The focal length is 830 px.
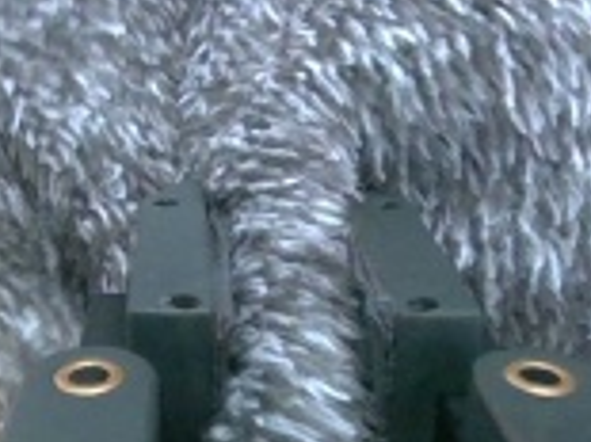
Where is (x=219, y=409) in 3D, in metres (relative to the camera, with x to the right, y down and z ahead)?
(-0.008, 0.020, 0.087)

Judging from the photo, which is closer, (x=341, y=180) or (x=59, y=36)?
(x=341, y=180)

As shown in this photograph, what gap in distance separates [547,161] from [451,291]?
0.169ft

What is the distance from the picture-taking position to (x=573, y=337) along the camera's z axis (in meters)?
0.13

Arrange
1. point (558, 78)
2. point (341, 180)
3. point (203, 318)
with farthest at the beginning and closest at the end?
1. point (558, 78)
2. point (341, 180)
3. point (203, 318)

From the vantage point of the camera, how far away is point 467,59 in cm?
13.3

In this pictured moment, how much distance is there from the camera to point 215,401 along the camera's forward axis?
0.283 ft

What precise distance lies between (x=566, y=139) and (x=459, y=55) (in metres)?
0.02

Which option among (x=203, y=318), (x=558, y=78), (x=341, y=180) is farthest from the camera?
(x=558, y=78)

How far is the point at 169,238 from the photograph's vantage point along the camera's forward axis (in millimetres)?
97

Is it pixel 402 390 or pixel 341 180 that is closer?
pixel 402 390

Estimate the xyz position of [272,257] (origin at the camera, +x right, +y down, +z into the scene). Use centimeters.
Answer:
(-0.3, 0.4, 9.9)

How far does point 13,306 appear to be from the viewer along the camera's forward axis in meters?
0.12

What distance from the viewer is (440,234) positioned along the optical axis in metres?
0.13

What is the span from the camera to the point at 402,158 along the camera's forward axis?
0.13m

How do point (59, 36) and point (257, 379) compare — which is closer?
point (257, 379)

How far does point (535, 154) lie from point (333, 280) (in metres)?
0.05

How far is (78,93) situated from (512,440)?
95mm

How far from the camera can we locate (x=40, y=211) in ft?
0.42

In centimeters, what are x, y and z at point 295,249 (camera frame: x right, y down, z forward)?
(0.0, 0.4, 10.1)

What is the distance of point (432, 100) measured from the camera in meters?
0.13

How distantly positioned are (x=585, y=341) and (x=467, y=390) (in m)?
0.05
